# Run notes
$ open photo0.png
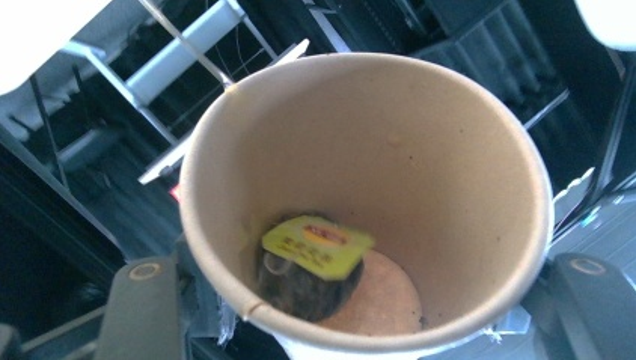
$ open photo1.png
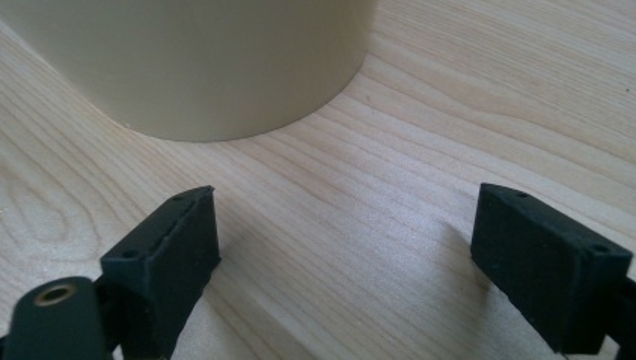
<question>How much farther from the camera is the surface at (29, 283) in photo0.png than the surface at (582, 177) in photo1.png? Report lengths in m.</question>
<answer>0.95 meters</answer>
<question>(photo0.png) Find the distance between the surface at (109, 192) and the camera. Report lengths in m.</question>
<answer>approximately 2.19 meters</answer>
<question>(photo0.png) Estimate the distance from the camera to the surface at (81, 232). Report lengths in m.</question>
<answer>approximately 1.14 meters</answer>
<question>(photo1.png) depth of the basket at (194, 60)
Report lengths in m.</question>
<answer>approximately 0.09 meters</answer>
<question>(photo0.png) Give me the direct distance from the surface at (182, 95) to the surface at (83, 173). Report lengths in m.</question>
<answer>approximately 0.85 meters</answer>
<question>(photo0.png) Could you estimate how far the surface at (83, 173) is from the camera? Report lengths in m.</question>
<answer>approximately 2.11 meters</answer>
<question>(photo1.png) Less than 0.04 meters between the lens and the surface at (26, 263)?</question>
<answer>no</answer>
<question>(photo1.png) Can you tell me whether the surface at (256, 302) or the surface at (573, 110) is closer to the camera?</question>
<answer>the surface at (256, 302)</answer>
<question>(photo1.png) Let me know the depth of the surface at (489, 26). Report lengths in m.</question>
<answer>approximately 0.15 meters</answer>
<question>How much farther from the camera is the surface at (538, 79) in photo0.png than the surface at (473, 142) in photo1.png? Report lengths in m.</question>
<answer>2.05 meters</answer>
